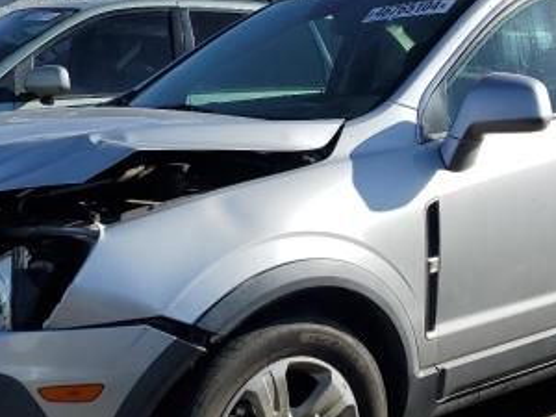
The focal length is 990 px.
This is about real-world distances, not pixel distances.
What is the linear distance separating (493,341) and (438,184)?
0.60 m

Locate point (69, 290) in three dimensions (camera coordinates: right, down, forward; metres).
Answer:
(-0.51, 0.20, 2.44)

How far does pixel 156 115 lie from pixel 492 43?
118cm

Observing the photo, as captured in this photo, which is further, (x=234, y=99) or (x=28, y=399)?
(x=234, y=99)

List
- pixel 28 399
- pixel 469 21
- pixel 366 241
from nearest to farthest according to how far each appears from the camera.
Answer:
pixel 28 399 → pixel 366 241 → pixel 469 21

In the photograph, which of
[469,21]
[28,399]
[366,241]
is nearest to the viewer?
[28,399]

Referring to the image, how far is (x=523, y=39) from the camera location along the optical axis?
3.55m

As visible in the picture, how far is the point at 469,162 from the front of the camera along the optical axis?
3.13 meters

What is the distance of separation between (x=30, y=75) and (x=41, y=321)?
2.79 m

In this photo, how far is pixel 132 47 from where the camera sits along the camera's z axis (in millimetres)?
6408

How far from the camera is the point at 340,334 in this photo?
281cm

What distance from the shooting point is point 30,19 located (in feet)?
21.0

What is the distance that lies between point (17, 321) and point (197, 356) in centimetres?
45

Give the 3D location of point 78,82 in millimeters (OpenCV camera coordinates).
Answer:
(-1216, -767, 6154)

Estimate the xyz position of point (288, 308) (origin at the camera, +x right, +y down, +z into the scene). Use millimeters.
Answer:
(29, 282, 2779)

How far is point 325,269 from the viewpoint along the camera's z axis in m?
2.75

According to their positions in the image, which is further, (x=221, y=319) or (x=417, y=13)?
(x=417, y=13)

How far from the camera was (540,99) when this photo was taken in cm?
295

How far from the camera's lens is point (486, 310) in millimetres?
3223

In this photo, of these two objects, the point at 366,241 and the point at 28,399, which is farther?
the point at 366,241

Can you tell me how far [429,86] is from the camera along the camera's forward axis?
3.22m

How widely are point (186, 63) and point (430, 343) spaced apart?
176 cm

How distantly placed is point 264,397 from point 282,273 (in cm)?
34
